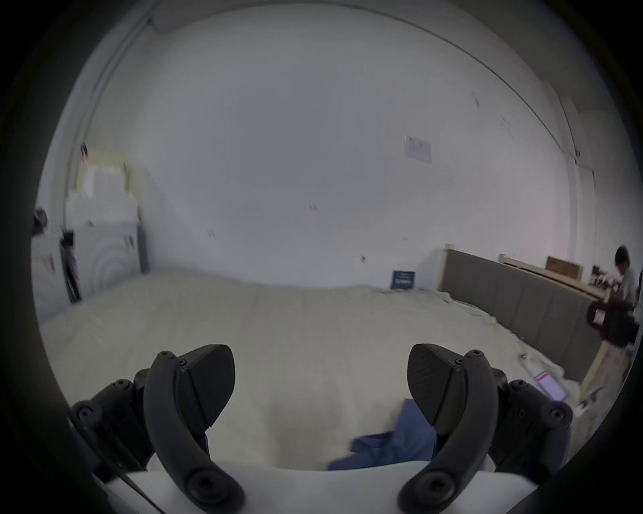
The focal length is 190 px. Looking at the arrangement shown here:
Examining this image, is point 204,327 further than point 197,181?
No

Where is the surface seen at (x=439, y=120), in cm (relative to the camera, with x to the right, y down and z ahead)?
(89.6, -104.1, 101.1)

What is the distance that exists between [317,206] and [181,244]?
37.57 inches

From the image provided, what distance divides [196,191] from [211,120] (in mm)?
500

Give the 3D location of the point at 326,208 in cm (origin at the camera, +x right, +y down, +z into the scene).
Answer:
(2.7, -29.2, 110.1)

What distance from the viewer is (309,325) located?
2.237 feet

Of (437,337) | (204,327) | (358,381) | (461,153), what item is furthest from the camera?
(461,153)

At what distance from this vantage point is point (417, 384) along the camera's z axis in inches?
3.10

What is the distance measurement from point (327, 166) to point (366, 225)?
43.2 cm

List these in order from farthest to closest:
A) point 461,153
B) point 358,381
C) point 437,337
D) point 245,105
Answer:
1. point 461,153
2. point 245,105
3. point 437,337
4. point 358,381

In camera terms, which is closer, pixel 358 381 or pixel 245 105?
pixel 358 381

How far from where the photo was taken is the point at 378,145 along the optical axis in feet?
3.41

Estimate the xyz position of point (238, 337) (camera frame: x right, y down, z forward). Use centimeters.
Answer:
(-26.9, 26.0, 54.3)

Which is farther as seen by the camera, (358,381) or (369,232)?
(369,232)

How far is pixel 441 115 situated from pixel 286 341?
1.77m

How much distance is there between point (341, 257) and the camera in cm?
116.5

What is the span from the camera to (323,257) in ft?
3.79

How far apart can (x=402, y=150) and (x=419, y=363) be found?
1.32 m

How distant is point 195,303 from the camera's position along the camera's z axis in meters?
0.70

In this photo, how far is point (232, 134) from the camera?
95.1 centimetres

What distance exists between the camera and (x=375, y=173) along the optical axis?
42.41 inches

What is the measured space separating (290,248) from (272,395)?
864 millimetres

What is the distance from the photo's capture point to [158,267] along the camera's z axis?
107.9 centimetres
